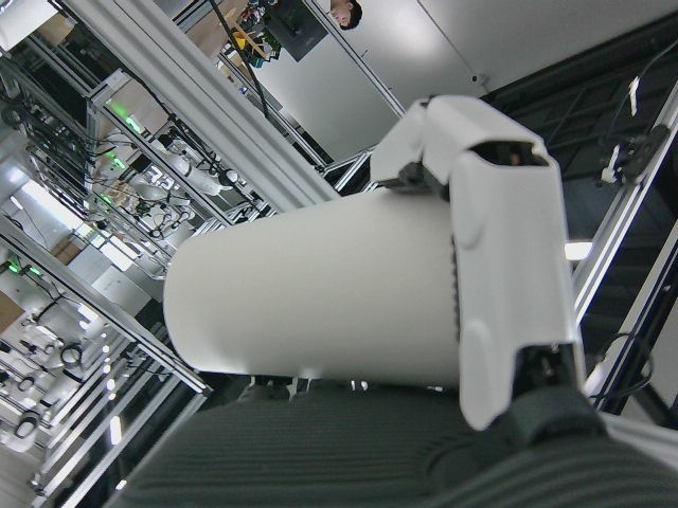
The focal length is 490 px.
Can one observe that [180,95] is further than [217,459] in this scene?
Yes

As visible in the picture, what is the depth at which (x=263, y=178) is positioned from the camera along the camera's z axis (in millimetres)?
516

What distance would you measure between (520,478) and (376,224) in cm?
7.3

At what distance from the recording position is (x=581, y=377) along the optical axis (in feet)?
0.331

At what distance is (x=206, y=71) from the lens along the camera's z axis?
49.4cm

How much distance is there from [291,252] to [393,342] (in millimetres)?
42

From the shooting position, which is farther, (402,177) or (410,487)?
(402,177)

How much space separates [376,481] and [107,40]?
513 millimetres

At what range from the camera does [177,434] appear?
121 millimetres

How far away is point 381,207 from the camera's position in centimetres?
13.6

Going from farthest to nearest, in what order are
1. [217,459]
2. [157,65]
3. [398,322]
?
[157,65]
[398,322]
[217,459]

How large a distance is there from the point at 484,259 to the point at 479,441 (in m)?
0.038

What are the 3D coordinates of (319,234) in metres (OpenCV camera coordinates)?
(-0.006, -0.007, 0.147)

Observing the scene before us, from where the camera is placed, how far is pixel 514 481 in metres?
0.084

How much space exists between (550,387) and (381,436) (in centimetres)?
4.2

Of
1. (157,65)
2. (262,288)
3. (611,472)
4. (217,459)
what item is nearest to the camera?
(611,472)

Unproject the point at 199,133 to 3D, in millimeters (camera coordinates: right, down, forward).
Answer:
(-144, -127, 503)

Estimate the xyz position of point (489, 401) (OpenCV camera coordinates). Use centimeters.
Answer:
(2.9, 2.8, 9.4)

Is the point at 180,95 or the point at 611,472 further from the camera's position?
the point at 180,95

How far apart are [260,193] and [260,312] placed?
1.225 ft

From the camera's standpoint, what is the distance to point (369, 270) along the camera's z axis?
0.133 metres

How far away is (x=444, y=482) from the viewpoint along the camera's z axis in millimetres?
99

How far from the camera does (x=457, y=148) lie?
0.104 meters
